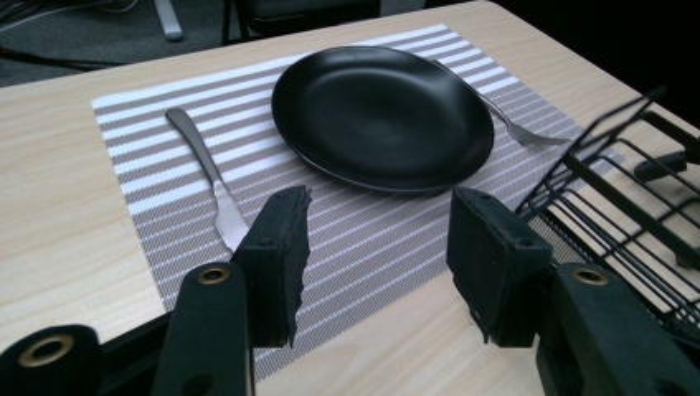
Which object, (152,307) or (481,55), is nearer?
(152,307)

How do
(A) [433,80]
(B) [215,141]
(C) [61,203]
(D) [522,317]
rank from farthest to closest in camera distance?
(A) [433,80]
(B) [215,141]
(C) [61,203]
(D) [522,317]

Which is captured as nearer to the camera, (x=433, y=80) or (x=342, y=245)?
(x=342, y=245)

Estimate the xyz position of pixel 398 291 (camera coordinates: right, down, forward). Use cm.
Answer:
(3.5, 6.7, 25.7)

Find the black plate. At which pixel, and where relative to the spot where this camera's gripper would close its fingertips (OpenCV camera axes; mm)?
(380, 116), offset (21, -90, 248)

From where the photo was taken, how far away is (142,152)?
30.7 cm

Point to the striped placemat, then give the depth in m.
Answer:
[364,248], 0.275 m

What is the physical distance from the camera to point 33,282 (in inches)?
9.09

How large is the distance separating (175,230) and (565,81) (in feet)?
1.59

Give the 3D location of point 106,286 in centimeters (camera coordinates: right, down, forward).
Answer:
(-16.1, 5.8, 23.5)

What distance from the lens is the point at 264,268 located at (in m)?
0.07

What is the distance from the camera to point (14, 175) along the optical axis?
0.914 feet

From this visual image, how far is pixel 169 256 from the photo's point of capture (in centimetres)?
25.3

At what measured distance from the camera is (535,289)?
7.4cm

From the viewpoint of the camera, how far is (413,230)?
0.953ft

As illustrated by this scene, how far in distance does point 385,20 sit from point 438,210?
1.079 feet

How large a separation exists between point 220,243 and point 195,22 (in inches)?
66.79

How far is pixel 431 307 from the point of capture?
0.827 ft

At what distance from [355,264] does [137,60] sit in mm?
1528
